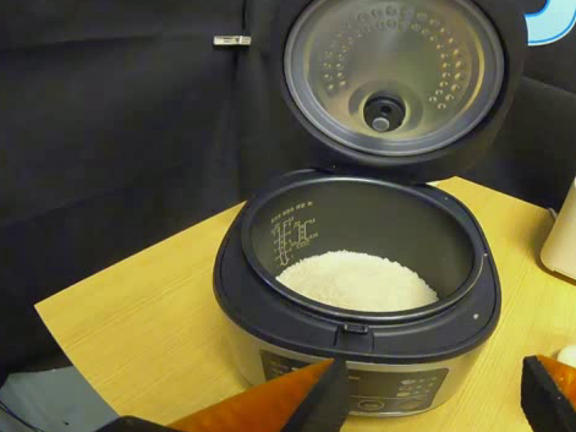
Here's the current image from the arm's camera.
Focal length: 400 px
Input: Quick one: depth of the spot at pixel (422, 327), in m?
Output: 0.239 m
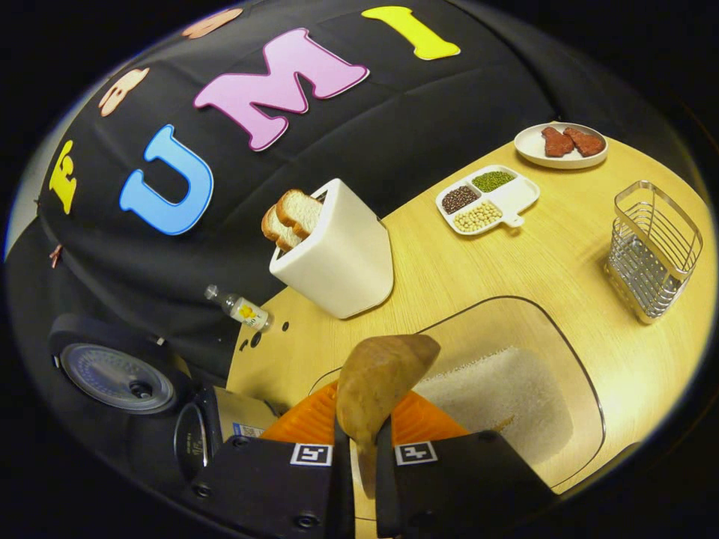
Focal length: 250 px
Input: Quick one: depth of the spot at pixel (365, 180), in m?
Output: 0.572 m
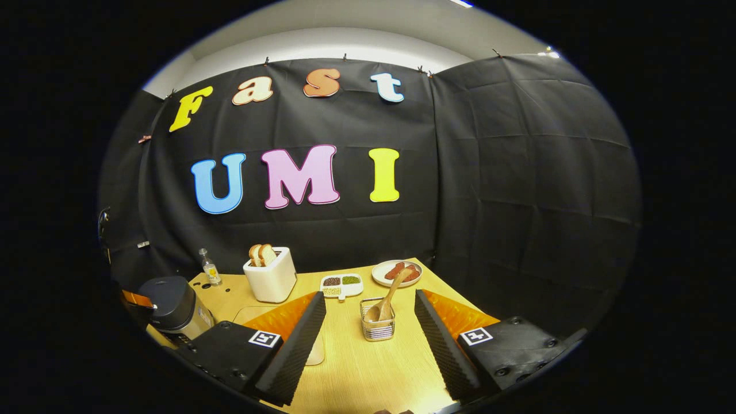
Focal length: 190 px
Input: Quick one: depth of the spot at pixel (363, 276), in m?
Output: 0.703 m
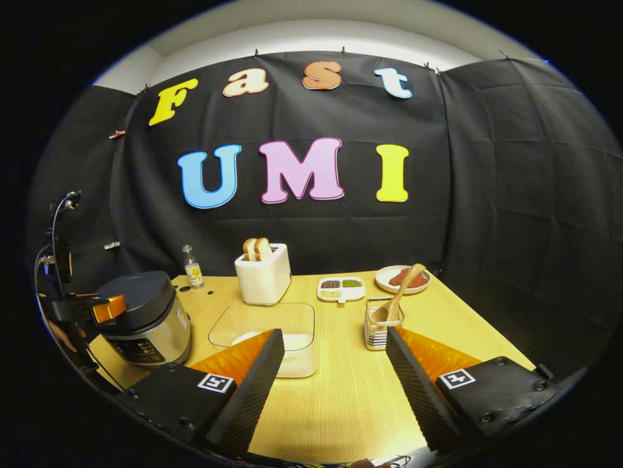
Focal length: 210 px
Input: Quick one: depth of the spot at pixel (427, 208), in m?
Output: 0.946 m
